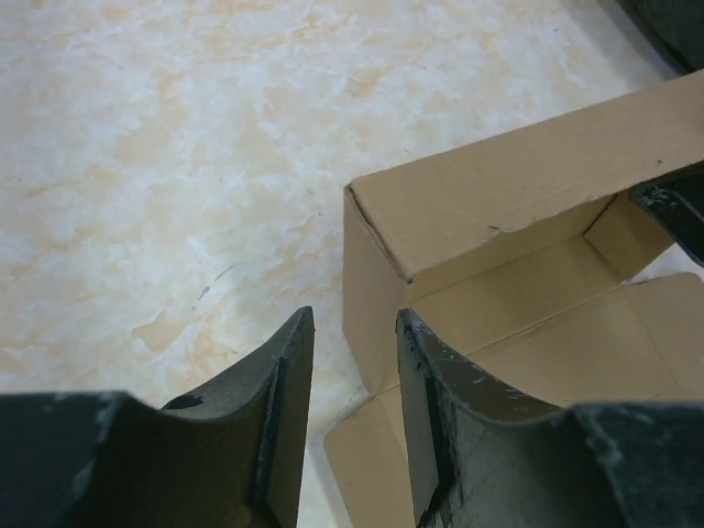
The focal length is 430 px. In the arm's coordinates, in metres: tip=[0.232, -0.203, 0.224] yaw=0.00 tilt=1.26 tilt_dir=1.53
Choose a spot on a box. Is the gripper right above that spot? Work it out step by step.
Box: at (514, 259)
Spot straight below the gripper: (333, 387)
Offset right in the picture ≈ 0.162 m
Offset up in the picture ≈ 0.115 m
Picture right, in the arm's axes = (cos(yaw), sin(yaw)) = (cos(0.00), sin(0.00)) = (1.000, 0.000)
Picture up, in the arm's axes = (-sin(yaw), cos(yaw)) = (0.000, 1.000)
Move = offset right · picture right + offset up · picture up = 0.162 · (1.000, 0.000) + 0.115 · (0.000, 1.000) = (0.162, 0.115) m
Goal = tip + move = (0.232, -0.203) + (0.162, 0.115) = (0.394, -0.088) m
Distance to move = √(0.162² + 0.115²) = 0.199 m
Lined up (within 0.02 m)? 0.199 ≥ 0.02, so no
